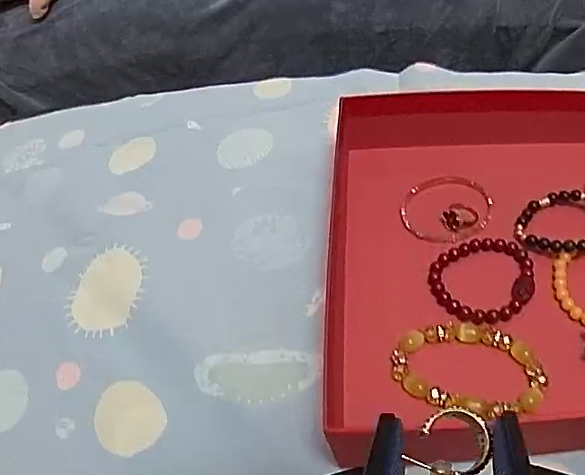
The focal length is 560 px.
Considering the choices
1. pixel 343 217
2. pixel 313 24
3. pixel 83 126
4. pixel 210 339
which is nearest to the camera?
pixel 210 339

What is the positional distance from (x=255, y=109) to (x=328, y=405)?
297 mm

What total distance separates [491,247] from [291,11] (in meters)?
0.631

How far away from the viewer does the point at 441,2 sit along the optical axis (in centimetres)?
78.7

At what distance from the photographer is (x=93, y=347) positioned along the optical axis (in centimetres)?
33.5

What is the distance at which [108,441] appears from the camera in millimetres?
291

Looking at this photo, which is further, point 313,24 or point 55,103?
point 55,103

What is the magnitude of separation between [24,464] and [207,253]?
0.591 feet

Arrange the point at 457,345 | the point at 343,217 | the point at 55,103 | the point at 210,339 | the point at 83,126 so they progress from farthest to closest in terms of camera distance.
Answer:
the point at 55,103 > the point at 83,126 > the point at 343,217 > the point at 210,339 > the point at 457,345

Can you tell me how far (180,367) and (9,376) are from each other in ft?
0.432

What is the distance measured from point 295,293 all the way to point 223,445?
0.331ft

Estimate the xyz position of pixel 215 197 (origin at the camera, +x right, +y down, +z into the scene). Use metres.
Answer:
(-0.056, -0.029, 0.404)

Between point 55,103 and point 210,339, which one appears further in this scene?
point 55,103

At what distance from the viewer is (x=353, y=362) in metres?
0.293

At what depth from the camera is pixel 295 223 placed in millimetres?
371

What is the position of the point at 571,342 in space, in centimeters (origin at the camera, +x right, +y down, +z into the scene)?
(15.0, 5.7, 27.3)

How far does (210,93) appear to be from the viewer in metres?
0.500

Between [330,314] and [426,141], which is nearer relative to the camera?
[330,314]

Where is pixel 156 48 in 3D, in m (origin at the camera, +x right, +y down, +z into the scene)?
(-0.241, -0.311, 0.888)

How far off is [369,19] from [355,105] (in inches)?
19.87

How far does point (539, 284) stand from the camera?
303 mm

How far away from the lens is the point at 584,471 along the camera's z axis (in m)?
0.225

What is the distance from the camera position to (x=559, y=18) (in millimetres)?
760
